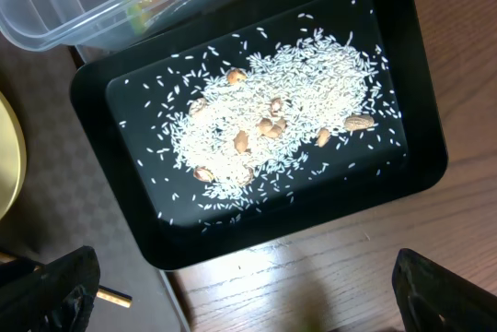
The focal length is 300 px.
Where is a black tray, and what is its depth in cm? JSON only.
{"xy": [401, 166], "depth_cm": 28.3}
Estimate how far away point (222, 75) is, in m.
0.267
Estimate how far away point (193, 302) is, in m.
0.321
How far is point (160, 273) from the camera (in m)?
0.309
